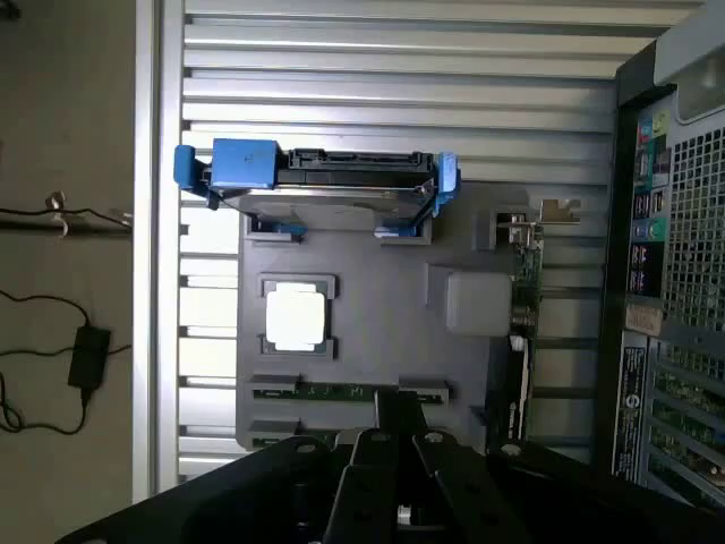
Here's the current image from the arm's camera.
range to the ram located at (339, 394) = 0.337 metres
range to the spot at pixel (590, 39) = 0.331 metres
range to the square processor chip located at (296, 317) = 0.323 metres
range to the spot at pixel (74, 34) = 1.203 metres
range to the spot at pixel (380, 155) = 0.186 metres
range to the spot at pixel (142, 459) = 0.350 metres
